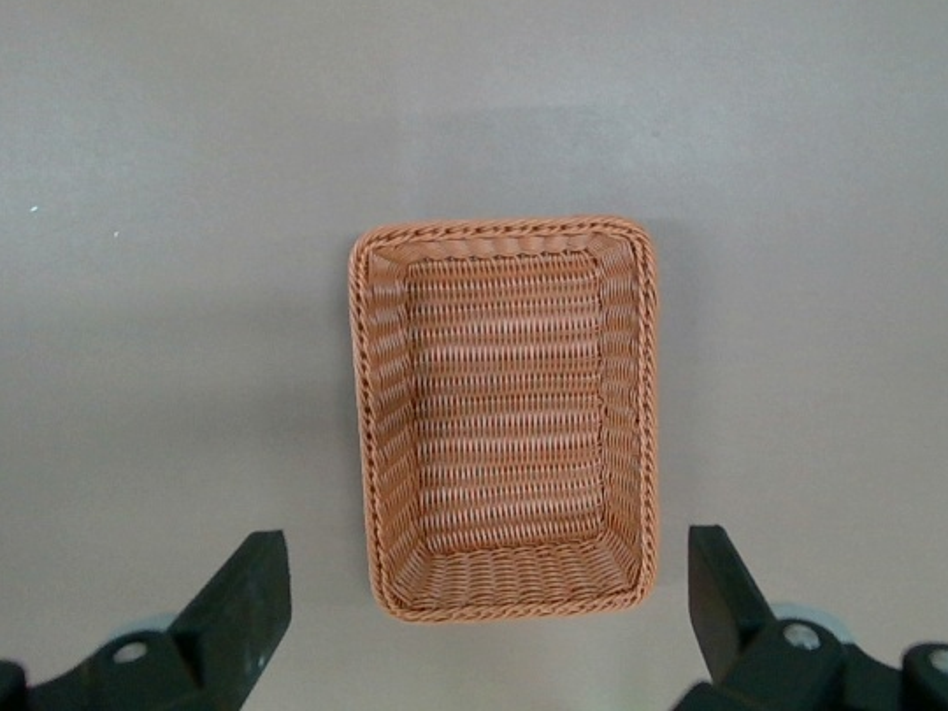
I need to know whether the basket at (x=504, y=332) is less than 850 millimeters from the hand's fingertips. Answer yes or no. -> Yes.
